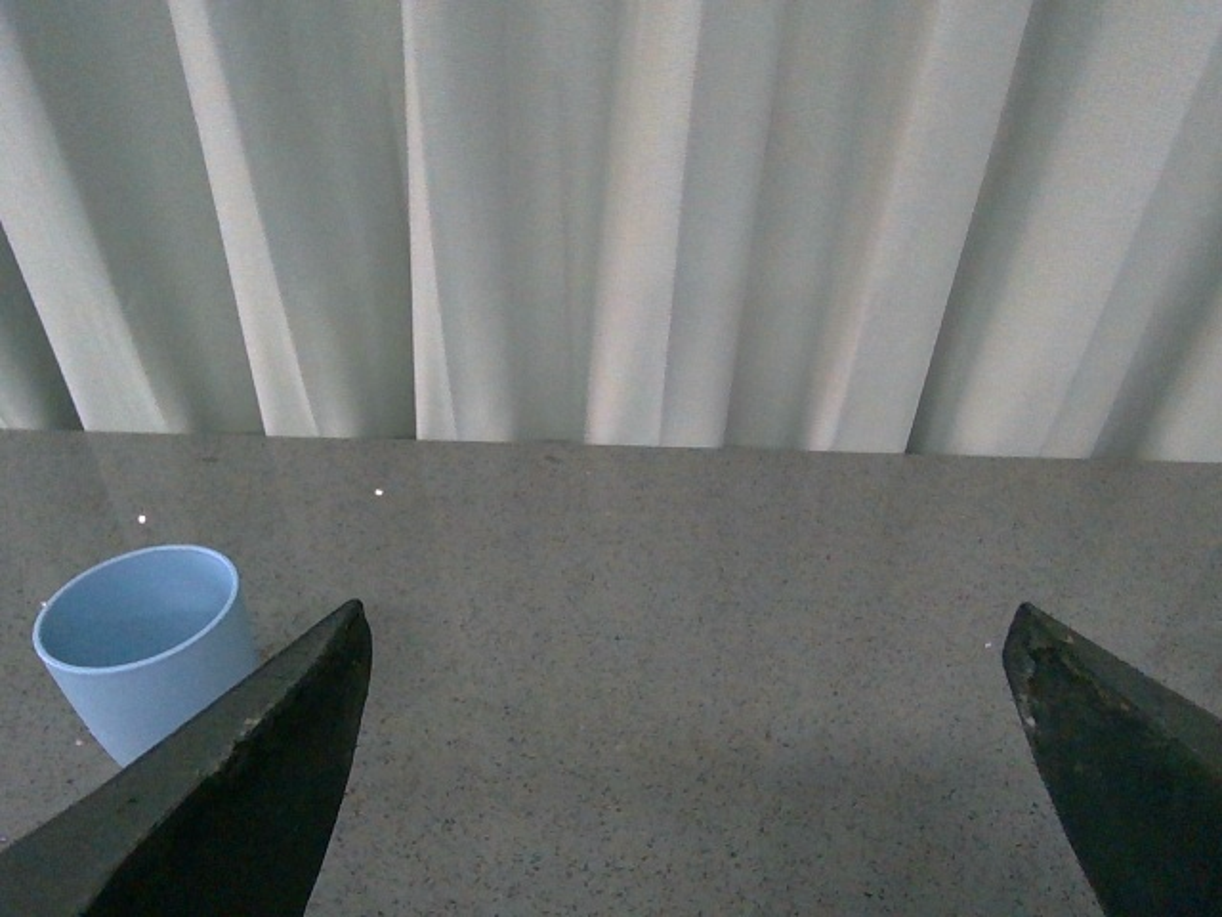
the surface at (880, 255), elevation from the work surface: 18 cm
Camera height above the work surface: 33 cm
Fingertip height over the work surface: 26 cm
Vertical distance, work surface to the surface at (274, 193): 22 cm
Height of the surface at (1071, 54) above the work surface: 32 cm
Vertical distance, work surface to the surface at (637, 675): 0 cm
